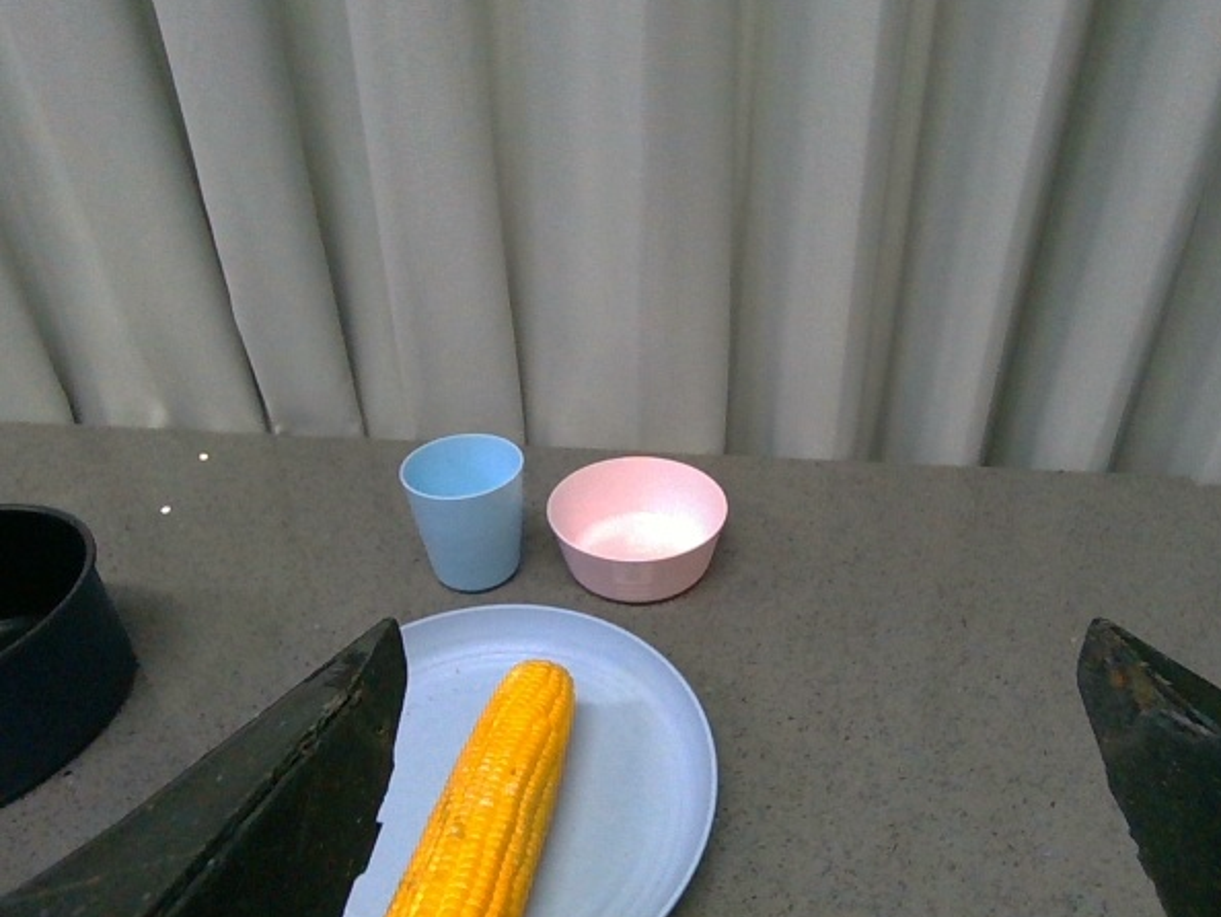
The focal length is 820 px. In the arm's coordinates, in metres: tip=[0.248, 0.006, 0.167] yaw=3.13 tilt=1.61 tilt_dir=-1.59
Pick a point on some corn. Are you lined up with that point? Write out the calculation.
Corn: at (473, 866)
Spot straight below the gripper: below the picture
Error right in the picture ≈ -0.085 m
Error up in the picture ≈ 0.128 m
Picture right, in the arm's axes = (cos(yaw), sin(yaw)) = (cos(3.13), sin(3.13)) = (-1.000, 0.012)
Picture up, in the arm's axes = (-sin(yaw), cos(yaw)) = (-0.012, -1.000)
Move = error right × picture right + error up × picture up = -0.085 × (-1.000, 0.012) + 0.128 × (-0.012, -1.000) = (0.083, -0.129) m
Target = tip + move = (0.248, 0.006) + (0.083, -0.129) = (0.331, -0.123) m
Length of the move = √(0.083² + (-0.129)²) = 0.153 m
Lined up (within 0.02 m)? 0.153 ≥ 0.02, so no
